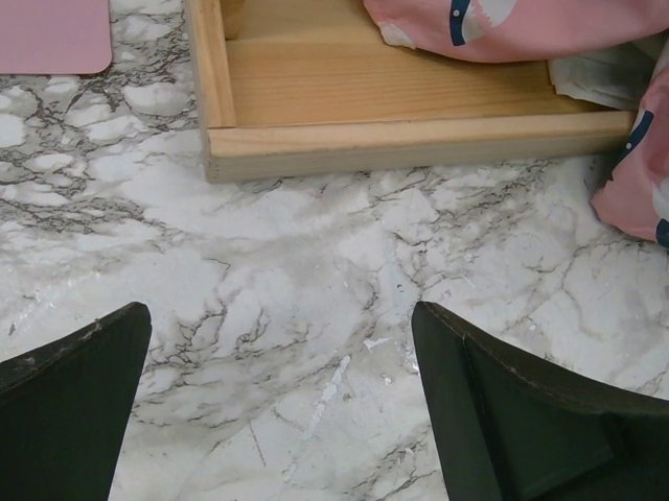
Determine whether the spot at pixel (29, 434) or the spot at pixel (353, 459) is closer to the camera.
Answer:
Looking at the spot at pixel (29, 434) and the spot at pixel (353, 459), what sits nearer the lens is the spot at pixel (29, 434).
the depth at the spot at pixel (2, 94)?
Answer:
The depth at the spot at pixel (2, 94) is 25.5 cm.
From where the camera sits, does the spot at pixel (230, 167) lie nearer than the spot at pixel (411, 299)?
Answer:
yes
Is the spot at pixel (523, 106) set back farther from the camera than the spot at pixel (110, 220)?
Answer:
yes
